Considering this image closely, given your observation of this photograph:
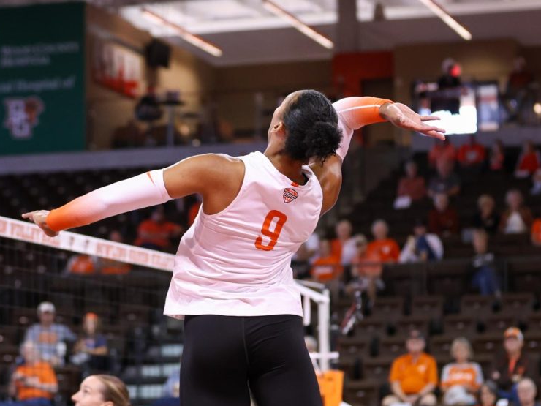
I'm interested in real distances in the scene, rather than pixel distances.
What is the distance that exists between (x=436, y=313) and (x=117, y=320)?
362 centimetres

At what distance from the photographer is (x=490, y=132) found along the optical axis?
20.8 m

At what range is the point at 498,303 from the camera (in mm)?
14211

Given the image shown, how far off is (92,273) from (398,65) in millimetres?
13374

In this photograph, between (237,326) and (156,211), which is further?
(156,211)

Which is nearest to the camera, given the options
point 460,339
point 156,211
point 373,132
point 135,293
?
point 460,339

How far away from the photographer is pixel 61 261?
59.7 feet

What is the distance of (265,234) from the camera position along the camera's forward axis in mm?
3818

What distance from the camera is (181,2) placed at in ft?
91.5

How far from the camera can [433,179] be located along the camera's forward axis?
18702mm

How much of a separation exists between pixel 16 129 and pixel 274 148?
846 inches

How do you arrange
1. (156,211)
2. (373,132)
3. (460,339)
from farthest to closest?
(373,132), (156,211), (460,339)

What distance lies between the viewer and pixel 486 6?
28548 mm

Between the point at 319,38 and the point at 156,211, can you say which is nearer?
the point at 156,211

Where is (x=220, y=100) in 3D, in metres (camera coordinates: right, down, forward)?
(-0.86, -1.75, 22.03)

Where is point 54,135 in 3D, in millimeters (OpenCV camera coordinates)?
(-4080, -1270, 24306)

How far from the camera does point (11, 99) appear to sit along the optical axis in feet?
81.3

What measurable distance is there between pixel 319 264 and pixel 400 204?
314cm

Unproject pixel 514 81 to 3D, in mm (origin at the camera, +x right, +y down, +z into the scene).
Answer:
(4046, -2014, 21449)

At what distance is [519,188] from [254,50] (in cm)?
1259

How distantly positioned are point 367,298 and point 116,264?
9.96ft

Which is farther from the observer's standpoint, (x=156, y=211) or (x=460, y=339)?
(x=156, y=211)

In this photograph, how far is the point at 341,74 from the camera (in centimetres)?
2614
